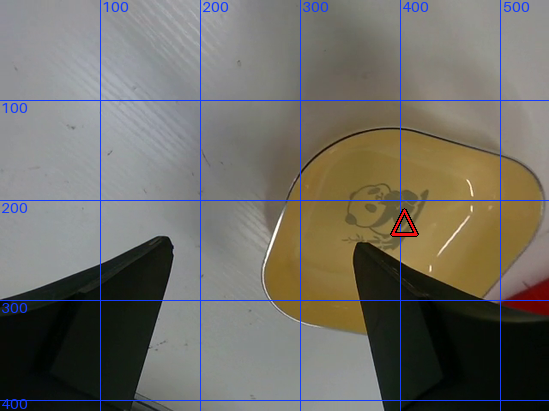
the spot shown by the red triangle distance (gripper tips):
5 inches
